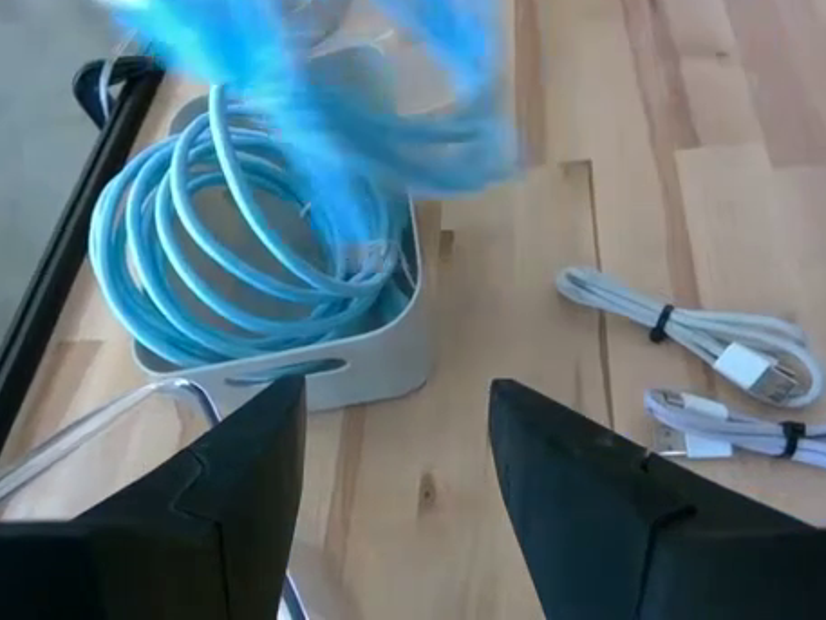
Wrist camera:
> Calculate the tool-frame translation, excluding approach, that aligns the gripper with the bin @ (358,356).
Move the gripper 0.5 centimeters left and 5.5 centimeters down.
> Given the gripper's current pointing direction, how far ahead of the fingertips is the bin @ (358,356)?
Looks like 13.5 centimeters.
